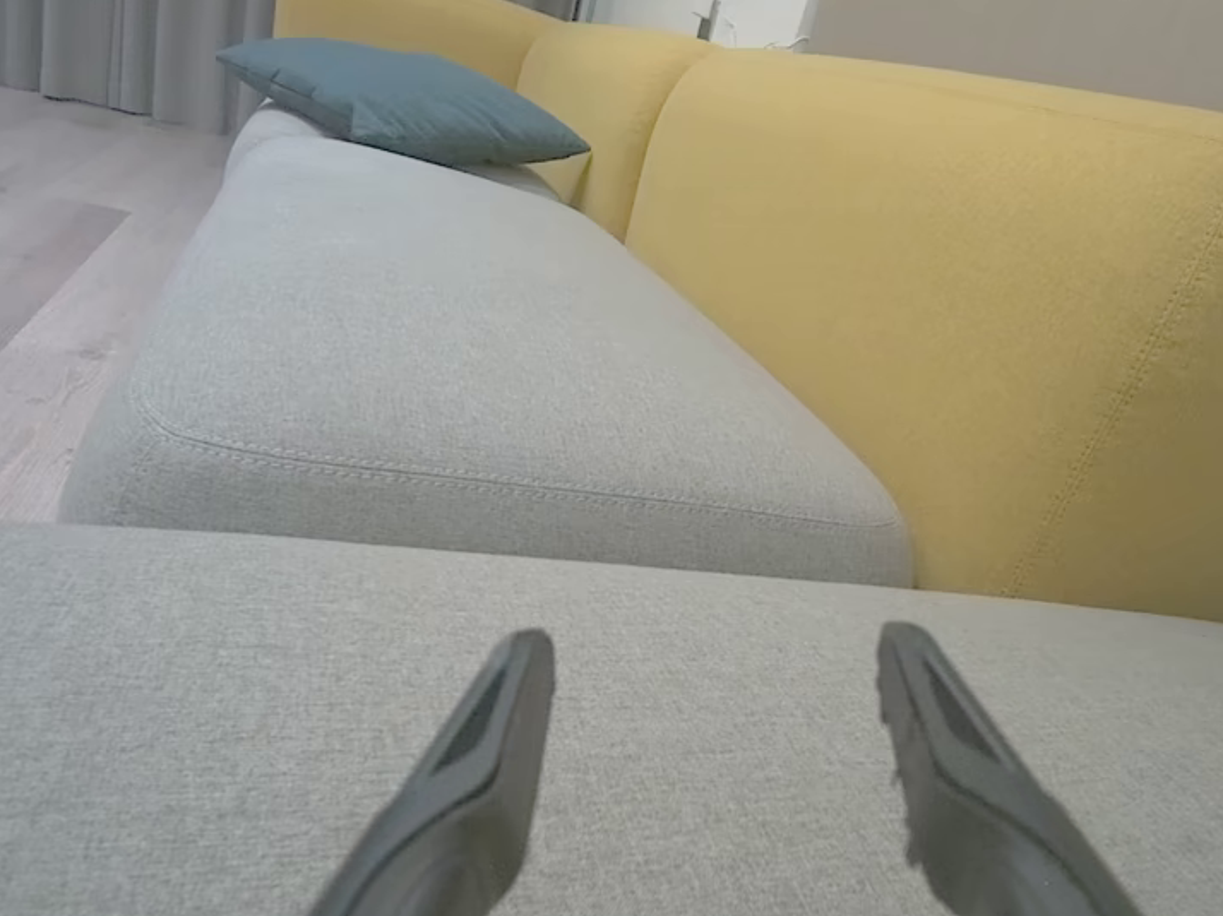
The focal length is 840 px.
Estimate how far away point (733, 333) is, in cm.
104.4
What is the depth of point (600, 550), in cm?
52.0
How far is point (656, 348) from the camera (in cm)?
72.7
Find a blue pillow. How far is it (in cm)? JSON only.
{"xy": [401, 101], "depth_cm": 134.1}
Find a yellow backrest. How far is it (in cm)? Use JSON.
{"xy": [1078, 290], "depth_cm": 59.4}
